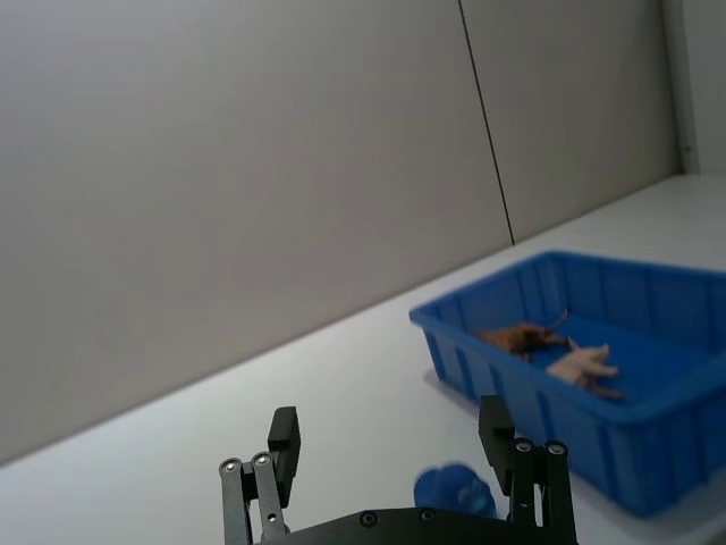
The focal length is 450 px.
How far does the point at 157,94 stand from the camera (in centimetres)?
54.0

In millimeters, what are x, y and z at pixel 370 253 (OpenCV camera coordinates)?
(8, -18, 671)

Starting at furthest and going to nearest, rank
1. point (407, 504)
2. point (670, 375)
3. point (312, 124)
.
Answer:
point (312, 124)
point (670, 375)
point (407, 504)

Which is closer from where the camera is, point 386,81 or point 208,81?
point 208,81

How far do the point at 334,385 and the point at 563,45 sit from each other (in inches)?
27.11

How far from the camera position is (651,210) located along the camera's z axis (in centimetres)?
72.8

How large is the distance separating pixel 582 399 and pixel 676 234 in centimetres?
48.4

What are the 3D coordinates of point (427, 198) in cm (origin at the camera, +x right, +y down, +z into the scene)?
(9.7, -10.5, 69.9)

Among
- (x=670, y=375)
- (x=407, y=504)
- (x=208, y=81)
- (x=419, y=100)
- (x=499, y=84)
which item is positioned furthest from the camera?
(x=499, y=84)

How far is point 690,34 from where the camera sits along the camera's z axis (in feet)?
2.581

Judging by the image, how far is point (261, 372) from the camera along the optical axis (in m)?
0.554

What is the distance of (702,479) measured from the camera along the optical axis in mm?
242

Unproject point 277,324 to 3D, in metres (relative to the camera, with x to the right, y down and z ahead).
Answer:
(-0.122, 0.081, 0.621)

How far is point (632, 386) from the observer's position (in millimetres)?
332

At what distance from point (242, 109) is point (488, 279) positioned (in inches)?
15.10

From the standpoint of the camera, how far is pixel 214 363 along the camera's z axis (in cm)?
58.9

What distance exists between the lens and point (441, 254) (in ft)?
2.362

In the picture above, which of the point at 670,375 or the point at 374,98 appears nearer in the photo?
the point at 670,375

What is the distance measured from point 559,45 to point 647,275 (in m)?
0.560

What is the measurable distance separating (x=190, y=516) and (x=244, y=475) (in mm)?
240

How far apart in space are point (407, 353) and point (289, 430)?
1.129 ft

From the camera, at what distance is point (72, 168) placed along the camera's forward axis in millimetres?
505

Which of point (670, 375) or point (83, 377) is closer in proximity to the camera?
point (670, 375)
